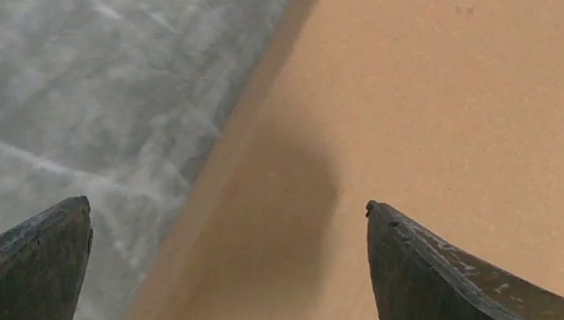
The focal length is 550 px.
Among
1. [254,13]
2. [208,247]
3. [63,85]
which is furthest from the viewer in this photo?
[254,13]

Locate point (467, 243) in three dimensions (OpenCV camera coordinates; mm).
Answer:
(61, 27, 183)

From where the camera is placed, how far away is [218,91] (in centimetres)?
22.2

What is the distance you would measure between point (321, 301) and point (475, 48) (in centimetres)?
9.6

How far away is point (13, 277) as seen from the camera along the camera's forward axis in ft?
0.322

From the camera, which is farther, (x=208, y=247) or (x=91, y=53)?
(x=91, y=53)

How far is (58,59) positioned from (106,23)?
23 millimetres

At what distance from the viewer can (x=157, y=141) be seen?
0.216m

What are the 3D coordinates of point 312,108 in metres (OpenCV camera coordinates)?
(0.009, -0.016, 0.167)

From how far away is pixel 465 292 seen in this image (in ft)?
0.284

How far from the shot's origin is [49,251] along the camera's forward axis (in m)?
0.116

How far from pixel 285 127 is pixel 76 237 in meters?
0.067

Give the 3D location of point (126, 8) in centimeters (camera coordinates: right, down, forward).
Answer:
(-6.2, -6.0, 21.1)

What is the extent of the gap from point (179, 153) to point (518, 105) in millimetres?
126

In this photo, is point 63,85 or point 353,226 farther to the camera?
point 63,85

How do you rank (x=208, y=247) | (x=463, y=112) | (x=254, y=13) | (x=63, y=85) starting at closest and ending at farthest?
(x=208, y=247), (x=463, y=112), (x=63, y=85), (x=254, y=13)

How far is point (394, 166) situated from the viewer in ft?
0.574

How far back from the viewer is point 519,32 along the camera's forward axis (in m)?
0.186

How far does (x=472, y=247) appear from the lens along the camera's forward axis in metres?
0.184

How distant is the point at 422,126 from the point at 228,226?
0.229 ft

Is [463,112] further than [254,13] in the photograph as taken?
No

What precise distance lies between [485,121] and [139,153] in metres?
0.128

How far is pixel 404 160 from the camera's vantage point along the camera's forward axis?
17.6 cm
